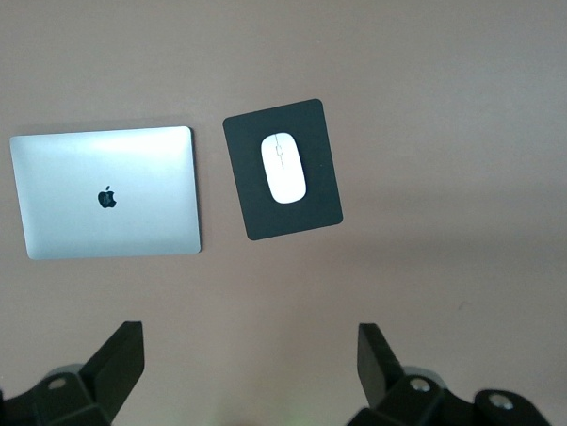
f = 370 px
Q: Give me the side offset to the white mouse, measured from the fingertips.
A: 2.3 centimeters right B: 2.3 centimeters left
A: A
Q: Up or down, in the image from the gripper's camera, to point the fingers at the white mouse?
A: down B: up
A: B
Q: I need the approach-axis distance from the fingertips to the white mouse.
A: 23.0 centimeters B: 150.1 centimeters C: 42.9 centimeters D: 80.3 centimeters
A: C
